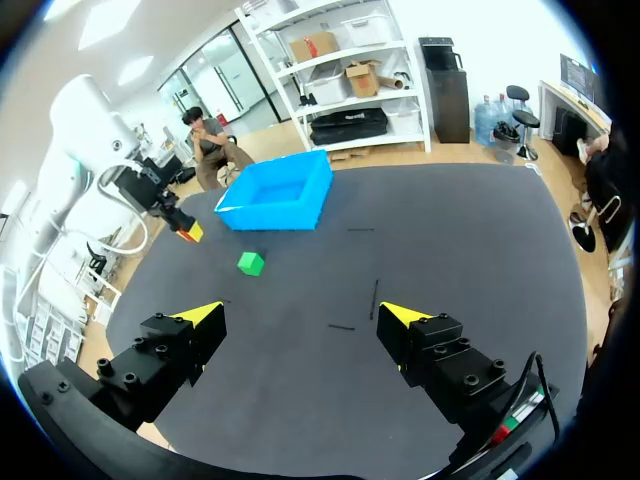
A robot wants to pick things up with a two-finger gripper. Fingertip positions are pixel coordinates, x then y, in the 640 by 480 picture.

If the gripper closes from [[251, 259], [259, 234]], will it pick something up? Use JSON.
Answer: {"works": false, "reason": "finger_hits_object"}

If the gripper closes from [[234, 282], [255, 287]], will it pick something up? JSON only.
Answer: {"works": false, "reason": "misses"}

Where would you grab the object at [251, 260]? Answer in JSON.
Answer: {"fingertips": [[244, 284], [261, 250]]}

